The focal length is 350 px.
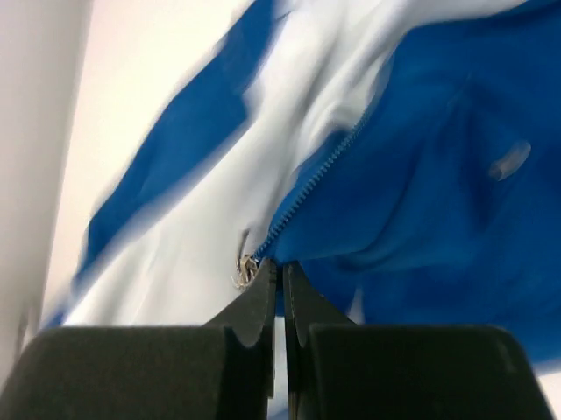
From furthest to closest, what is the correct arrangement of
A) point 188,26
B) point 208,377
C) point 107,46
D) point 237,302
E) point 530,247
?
point 107,46
point 188,26
point 530,247
point 237,302
point 208,377

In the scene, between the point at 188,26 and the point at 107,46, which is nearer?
the point at 188,26

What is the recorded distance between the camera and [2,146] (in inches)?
23.11

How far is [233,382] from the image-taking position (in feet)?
0.13

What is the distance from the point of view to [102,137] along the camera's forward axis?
1.814 ft

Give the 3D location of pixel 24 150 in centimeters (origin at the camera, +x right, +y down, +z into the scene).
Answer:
(-46.9, -11.1, 61.3)

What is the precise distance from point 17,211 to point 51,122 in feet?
0.58

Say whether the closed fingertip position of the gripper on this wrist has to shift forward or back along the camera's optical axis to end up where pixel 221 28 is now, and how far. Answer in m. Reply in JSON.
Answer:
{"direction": "forward", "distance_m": 0.268}

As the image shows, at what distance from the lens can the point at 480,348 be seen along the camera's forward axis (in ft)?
0.11

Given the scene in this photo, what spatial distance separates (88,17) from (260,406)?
71.9 centimetres

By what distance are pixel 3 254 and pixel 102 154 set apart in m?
0.31

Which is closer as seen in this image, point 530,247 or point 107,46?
point 530,247

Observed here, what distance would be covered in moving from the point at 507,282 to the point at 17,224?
77.4 cm

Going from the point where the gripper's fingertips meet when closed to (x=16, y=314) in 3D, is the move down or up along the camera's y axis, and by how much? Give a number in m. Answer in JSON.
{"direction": "down", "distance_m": 0.183}

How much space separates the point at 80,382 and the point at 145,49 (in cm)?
55.8

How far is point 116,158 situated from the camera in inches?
20.75

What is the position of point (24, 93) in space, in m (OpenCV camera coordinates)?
(-0.450, -0.207, 0.591)

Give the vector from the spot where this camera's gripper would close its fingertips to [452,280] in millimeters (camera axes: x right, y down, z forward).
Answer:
(104, 18, 60)

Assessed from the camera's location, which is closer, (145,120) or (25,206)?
(145,120)

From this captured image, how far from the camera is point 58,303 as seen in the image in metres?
0.62

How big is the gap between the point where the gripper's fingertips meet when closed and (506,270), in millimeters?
141

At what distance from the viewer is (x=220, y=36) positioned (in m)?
0.42

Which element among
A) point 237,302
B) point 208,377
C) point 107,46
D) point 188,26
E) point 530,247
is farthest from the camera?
point 107,46

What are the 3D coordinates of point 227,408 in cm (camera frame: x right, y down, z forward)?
(-0.6, 2.0, 3.6)

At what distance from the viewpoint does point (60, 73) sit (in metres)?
0.62

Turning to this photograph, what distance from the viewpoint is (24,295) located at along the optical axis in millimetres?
692
